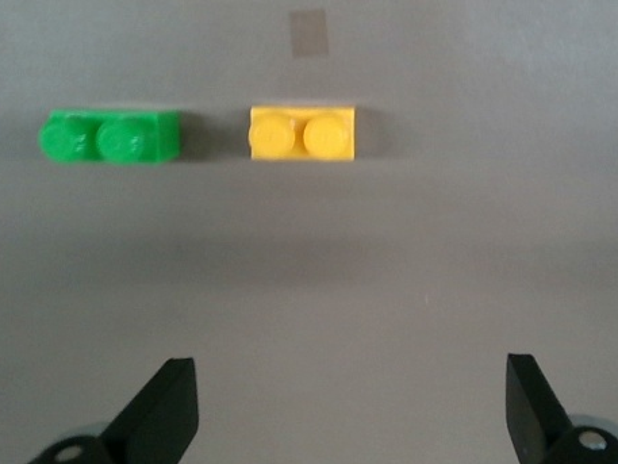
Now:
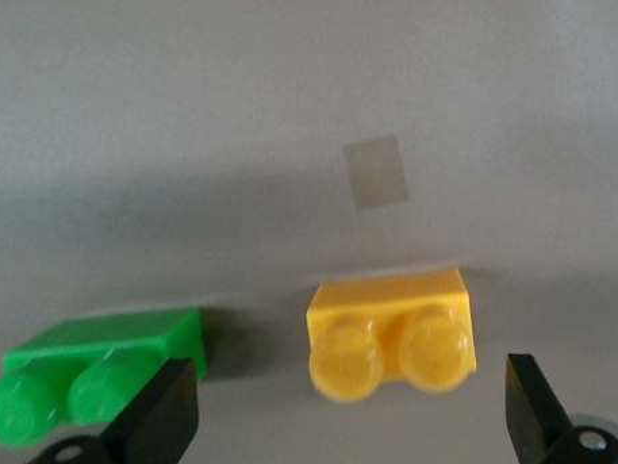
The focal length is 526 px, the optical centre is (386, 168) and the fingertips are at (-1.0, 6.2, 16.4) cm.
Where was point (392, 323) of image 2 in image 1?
[304, 121]
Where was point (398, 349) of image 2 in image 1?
[305, 133]
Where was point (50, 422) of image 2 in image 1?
[83, 150]
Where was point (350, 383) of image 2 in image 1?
[273, 146]
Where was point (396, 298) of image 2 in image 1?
[310, 109]
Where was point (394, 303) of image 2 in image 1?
[308, 111]
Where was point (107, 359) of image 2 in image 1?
[120, 120]
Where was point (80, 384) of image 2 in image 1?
[104, 127]
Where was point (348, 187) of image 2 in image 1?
[288, 41]
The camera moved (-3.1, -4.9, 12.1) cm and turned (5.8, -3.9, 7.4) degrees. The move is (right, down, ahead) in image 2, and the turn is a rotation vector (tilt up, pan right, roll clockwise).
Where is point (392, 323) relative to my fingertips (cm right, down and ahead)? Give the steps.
Same point in image 1: (304, 121)
Lens distortion: small
With the camera's turn undone = (304, 121) rotated by (-5.8, 3.9, -7.4) degrees = (339, 183)
Shift in y = 183 − 323 = -140 px
Pixels from centre = 183 − 168 = 15 px
Depth = (focal length × move down − pixels from centre × move ahead) ÷ shift = (526 × (-4.9) − 15 × 12.1) ÷ (-140) = (-2577.4 − 181.5) ÷ (-140) = -2758.9 ÷ (-140) = 19.7 cm
Right of the camera = (x − centre x) × depth ÷ focal length = (392 − 386) × 19.7 ÷ 526 = 0.2 cm
Down from the camera = (y − centre y) × depth ÷ focal length = (323 − 168) × 19.7 ÷ 526 = 5.8 cm
From the fingertips = (right, down, depth) − fingertips = (0.2, 5.8, 19.7) − (-1.0, 6.2, 16.4) = (1.2, -0.4, 3.3) cm
Between the fingers? no
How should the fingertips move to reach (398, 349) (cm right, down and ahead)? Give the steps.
Same point in image 1: (305, 133)
Lens distortion: small
With the camera's turn undone = (305, 133) rotated by (-5.8, 3.9, -7.4) degrees = (341, 195)
Shift in y = 195 − 349 = -154 px
Pixels from centre = 195 − 168 = 27 px
Depth = (focal length × move down − pixels from centre × move ahead) ÷ shift = (526 × (-4.9) − 27 × 12.1) ÷ (-154) = (-2577.4 − 326.7) ÷ (-154) = -2904.1 ÷ (-154) = 18.9 cm
Right of the camera = (x − centre x) × depth ÷ focal length = (398 − 386) × 18.9 ÷ 526 = 0.4 cm
Down from the camera = (y − centre y) × depth ÷ focal length = (349 − 168) × 18.9 ÷ 526 = 6.5 cm
From the fingertips = (right, down, depth) − fingertips = (0.4, 6.5, 18.9) − (-1.0, 6.2, 16.4) = (1.4, 0.3, 2.5) cm
Between the fingers? no
